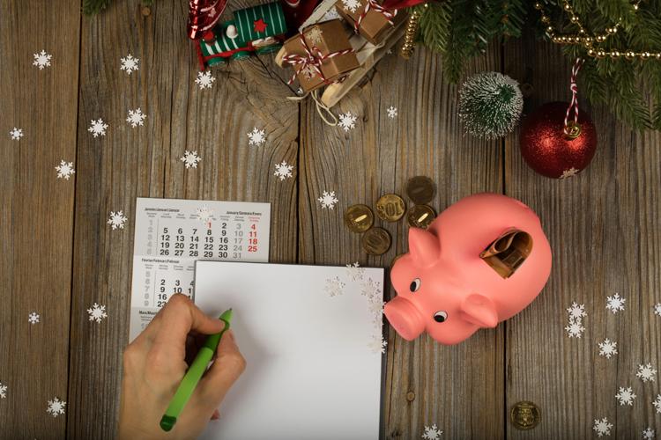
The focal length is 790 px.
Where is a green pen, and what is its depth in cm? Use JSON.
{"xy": [194, 375], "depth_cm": 57.4}
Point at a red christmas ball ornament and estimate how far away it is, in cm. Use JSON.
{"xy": [556, 142], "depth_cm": 59.4}
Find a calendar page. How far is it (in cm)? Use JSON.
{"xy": [187, 245], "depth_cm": 65.4}
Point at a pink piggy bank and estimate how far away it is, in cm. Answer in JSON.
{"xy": [469, 269], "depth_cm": 56.3}
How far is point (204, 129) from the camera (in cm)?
66.0
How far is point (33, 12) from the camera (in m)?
0.661
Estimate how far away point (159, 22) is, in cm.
66.1
